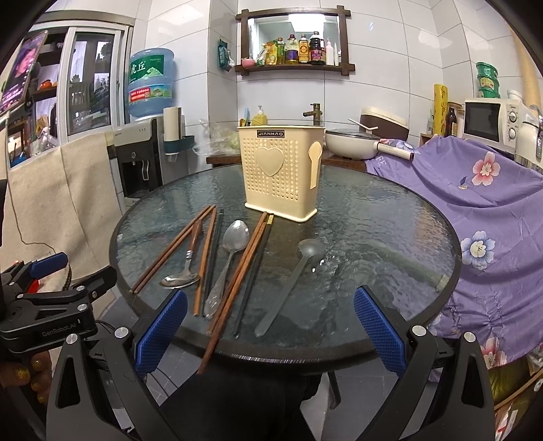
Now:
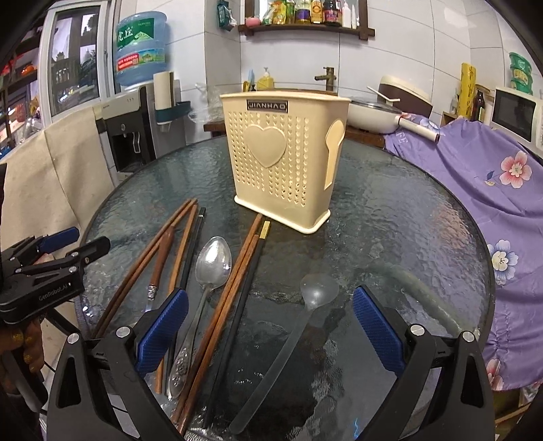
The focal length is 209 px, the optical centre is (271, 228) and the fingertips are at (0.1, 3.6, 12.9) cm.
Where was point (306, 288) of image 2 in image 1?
[302, 247]
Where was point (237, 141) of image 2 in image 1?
[249, 159]
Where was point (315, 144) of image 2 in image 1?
[302, 157]
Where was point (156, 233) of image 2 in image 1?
[187, 224]
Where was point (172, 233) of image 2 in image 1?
[201, 223]
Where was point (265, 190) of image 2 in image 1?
[269, 193]
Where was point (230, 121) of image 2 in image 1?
[244, 145]
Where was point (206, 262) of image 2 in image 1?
[232, 233]
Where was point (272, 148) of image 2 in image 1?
[274, 162]
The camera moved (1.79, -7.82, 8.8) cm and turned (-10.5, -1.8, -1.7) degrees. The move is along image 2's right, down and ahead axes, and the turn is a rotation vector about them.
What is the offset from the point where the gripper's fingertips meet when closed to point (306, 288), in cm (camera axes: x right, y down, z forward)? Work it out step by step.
Match in image 1: (302, 247)
Lens distortion: small
With the camera's turn undone = (302, 247) rotated by (10.5, 1.8, 1.7) degrees = (309, 210)
Parallax in y = 210 - 288 = -78 px
Pixels from centre = 210 - 228 = -18 px
Depth = (focal length · move down - pixels from centre · move ahead) / parallax = (209 · (-7.82) - (-18) · 8.8) / (-78) = (-1634.38 - (-158.4)) / (-78) = -1475.98 / (-78) = 18.9 cm
Right of the camera ≈ 3.3 cm
Down from the camera ≈ 5.6 cm
Offset = (right, down, depth) - fingertips = (3.3, 5.6, 18.9) - (0.1, 3.6, 12.9) = (3.2, 2.0, 6.0) cm
Between the fingers? no
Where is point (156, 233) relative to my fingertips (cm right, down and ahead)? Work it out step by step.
Match in image 1: (187, 224)
Lens distortion: significant, but it mostly cancels in the depth
With the camera's turn undone = (187, 224) rotated by (10.5, 1.8, 1.7) degrees = (194, 183)
Parallax in y = 183 - 233 = -50 px
Pixels from centre = 183 - 228 = -45 px
Depth = (focal length · move down - pixels from centre · move ahead) / parallax = (209 · (-7.82) - (-45) · 8.8) / (-50) = (-1634.38 - (-396)) / (-50) = -1238.38 / (-50) = 24.8 cm
Right of the camera ≈ -15.1 cm
Down from the camera ≈ 0.7 cm
Offset = (right, down, depth) - fingertips = (-15.1, 0.7, 24.8) - (0.1, 3.6, 12.9) = (-15.2, -2.9, 11.9) cm
Between the fingers? no
